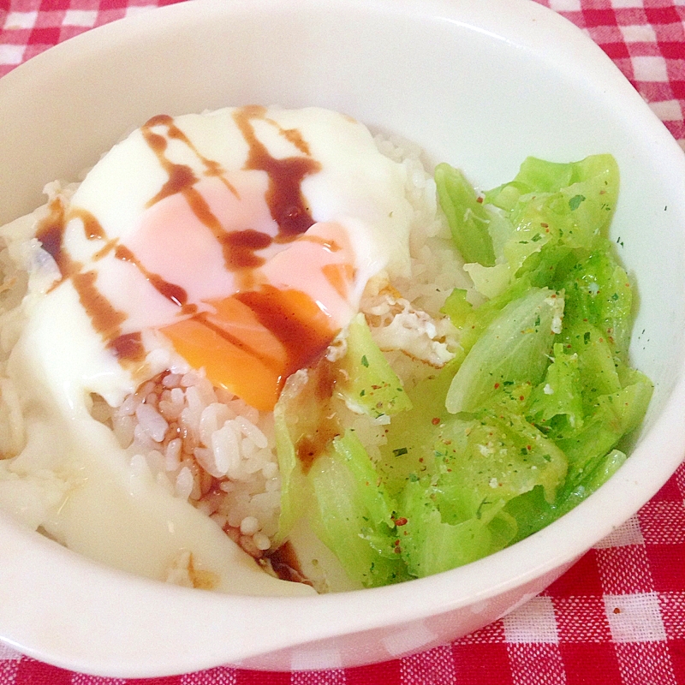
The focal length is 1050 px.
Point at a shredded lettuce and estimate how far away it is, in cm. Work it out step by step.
Position in the image: (484, 398)
Edge pixels: (343, 566), (617, 172)
Span in pixels = sqrt((617 - 343)^2 + (566 - 172)^2) = 480 px
Physical span ≈ 10.5 cm
Depth = focal length * physical span / span in pixels = 1050 * 10.5 / 480 = 23.0 cm
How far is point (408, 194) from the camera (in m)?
0.272
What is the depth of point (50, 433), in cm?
22.8
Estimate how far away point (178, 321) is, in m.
0.237
